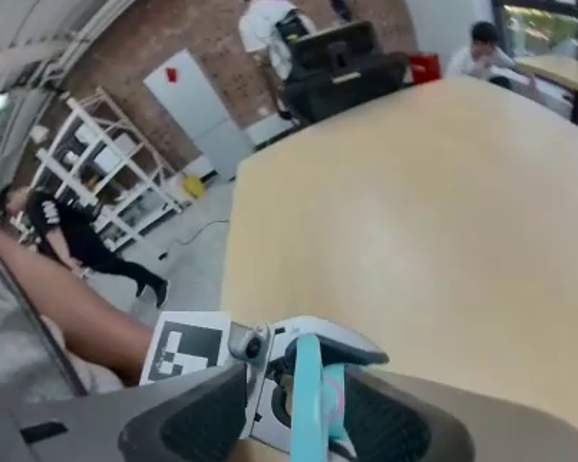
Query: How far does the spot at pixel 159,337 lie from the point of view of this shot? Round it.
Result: 15cm
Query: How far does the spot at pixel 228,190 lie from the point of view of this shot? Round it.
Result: 253cm
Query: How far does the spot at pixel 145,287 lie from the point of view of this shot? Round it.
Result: 199cm
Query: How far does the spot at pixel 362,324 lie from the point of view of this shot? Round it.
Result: 28cm
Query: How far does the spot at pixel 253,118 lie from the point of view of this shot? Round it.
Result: 281cm
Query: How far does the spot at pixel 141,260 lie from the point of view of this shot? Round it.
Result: 242cm
